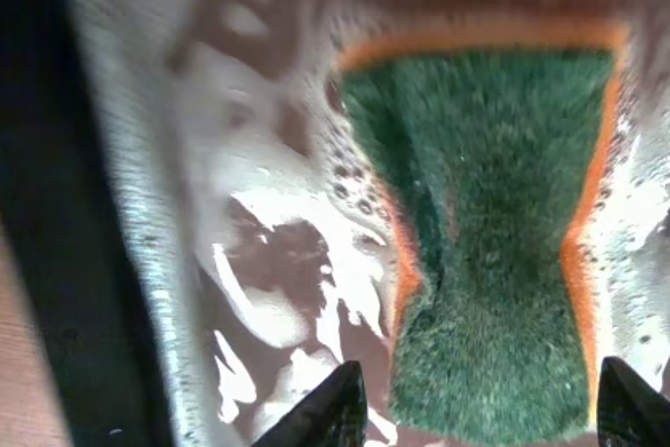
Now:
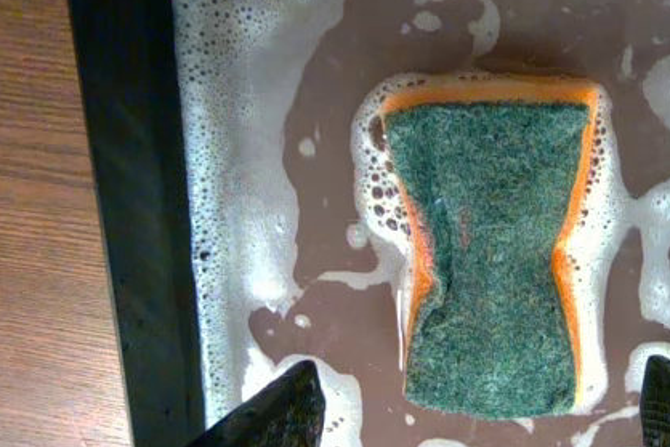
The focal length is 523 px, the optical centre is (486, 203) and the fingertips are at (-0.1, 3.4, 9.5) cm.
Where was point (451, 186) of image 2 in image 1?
[432, 163]
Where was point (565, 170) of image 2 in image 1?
[580, 140]
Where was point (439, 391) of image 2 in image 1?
[427, 409]
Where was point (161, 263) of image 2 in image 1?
[91, 246]
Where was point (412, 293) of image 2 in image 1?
[397, 291]
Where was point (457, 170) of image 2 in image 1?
[438, 143]
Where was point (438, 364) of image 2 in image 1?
[425, 377]
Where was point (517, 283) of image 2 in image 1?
[518, 286]
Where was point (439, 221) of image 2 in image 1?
[422, 206]
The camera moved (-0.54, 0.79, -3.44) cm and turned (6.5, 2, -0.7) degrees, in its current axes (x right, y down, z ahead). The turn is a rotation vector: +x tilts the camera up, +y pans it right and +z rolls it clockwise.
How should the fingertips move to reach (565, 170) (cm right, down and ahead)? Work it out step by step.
Same point in image 1: (580, 140)
Lens distortion: small
Corrected for the turn = (580, 140) rotated by (-6.5, -2, 0.7) degrees = (561, 201)
Disparity in y = 201 - 170 = 31 px
Pixels from centre = 201 - 203 = -2 px
Depth = (focal length * move down - pixels from centre * move ahead) / disparity = (523 * 0.79 - (-2) * (-3.44)) / 31 = (413.17 - 6.88) / 31 = 406.29 / 31 = 13.1 cm
Right of the camera = (x - centre x) * depth / focal length = (565 - 486) * 13.1 / 523 = 2.0 cm
Down from the camera = (y - centre y) * depth / focal length = (170 - 203) * 13.1 / 523 = -0.8 cm
From the fingertips = (right, down, depth) - fingertips = (2.0, -0.8, 13.1) - (-0.1, 3.4, 9.5) = (2.1, -4.2, 3.6) cm
Between the fingers? no
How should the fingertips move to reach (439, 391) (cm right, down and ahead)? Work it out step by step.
Same point in image 1: (427, 409)
Lens distortion: small
Corrected for the turn = (427, 409) rotated by (-6.5, -2, 0.7) degrees = (402, 481)
Disparity in y = 481 - 391 = 90 px
Pixels from centre = 481 - 203 = 278 px
Depth = (focal length * move down - pixels from centre * move ahead) / disparity = (523 * 0.79 - 278 * (-3.44)) / 90 = (413.17 - (-956.32)) / 90 = 1369.49 / 90 = 15.2 cm
Right of the camera = (x - centre x) * depth / focal length = (439 - 486) * 15.2 / 523 = -1.4 cm
Down from the camera = (y - centre y) * depth / focal length = (391 - 203) * 15.2 / 523 = 5.5 cm
From the fingertips = (right, down, depth) - fingertips = (-1.4, 5.5, 15.2) - (-0.1, 3.4, 9.5) = (-1.3, 2.1, 5.7) cm
Between the fingers? no
